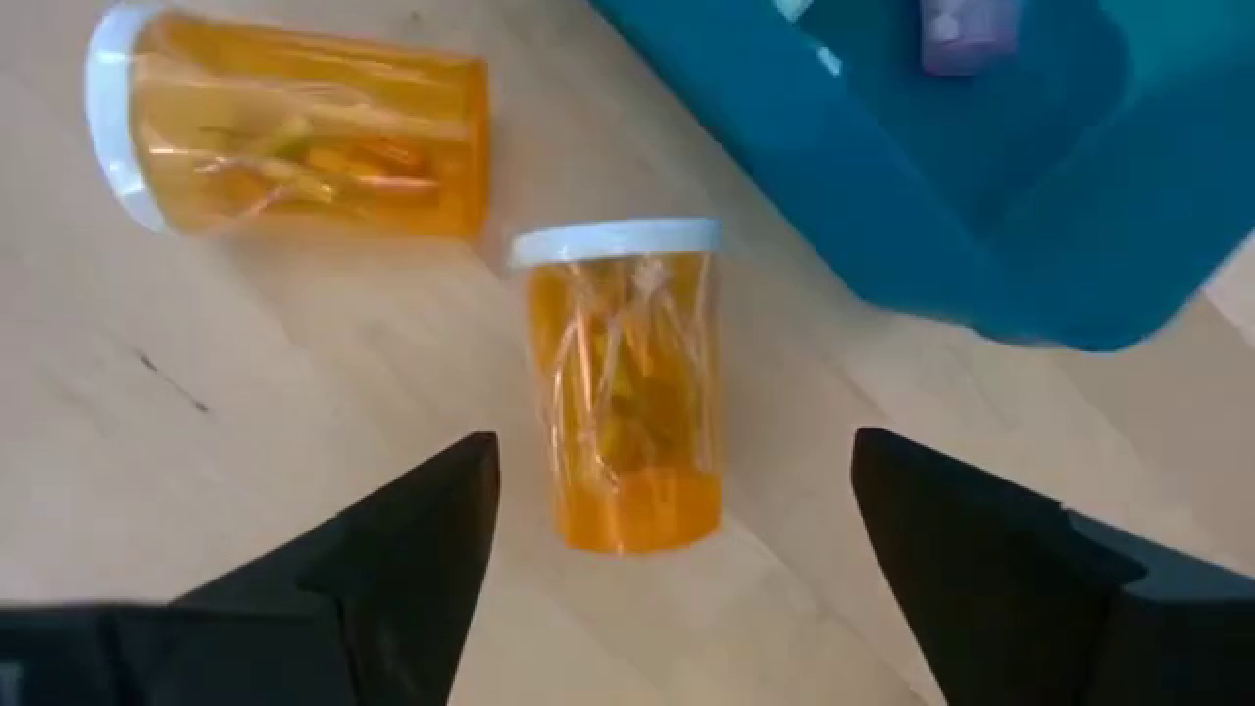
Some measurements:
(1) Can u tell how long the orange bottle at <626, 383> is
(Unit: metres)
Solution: It comes to about 0.066 metres.
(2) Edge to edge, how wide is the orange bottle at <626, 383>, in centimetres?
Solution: It's about 3.6 centimetres across.
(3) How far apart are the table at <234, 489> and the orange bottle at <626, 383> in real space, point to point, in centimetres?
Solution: It's about 10.4 centimetres.
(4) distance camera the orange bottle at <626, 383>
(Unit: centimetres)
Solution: About 12.2 centimetres from the camera.
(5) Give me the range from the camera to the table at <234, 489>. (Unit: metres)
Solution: Its depth is about 0.152 metres.
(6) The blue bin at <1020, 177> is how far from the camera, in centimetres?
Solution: I'd say 17.2 centimetres.
